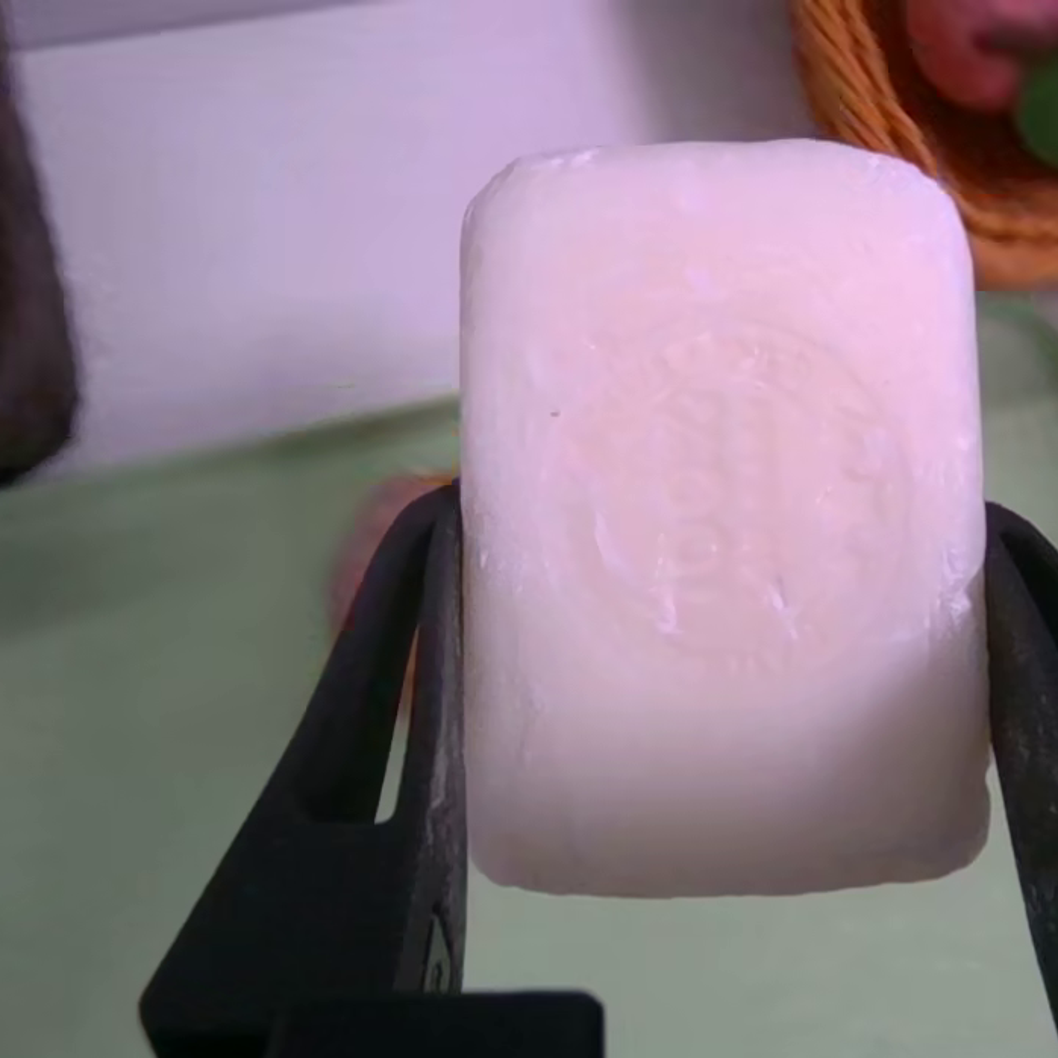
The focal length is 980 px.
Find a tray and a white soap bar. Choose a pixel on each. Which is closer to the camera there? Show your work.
Tray: at (96, 608), depth ≈ 29.0 cm
White soap bar: at (723, 464), depth ≈ 11.4 cm
Compare the depths: 11.4 < 29.0
Closer to the camera: white soap bar
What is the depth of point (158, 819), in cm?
27.5
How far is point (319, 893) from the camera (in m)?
0.08
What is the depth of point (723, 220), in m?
0.12
